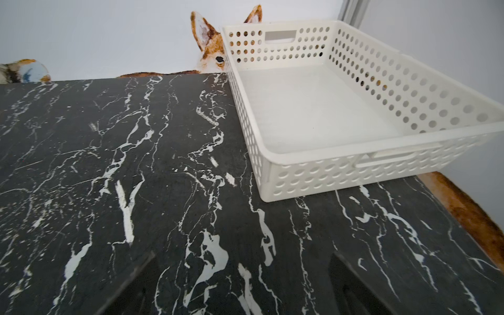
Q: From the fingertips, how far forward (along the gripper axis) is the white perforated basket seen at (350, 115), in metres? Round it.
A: 0.23 metres.
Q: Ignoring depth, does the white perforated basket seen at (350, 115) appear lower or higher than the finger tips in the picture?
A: Higher.
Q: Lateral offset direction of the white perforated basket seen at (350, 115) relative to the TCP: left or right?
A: Right.
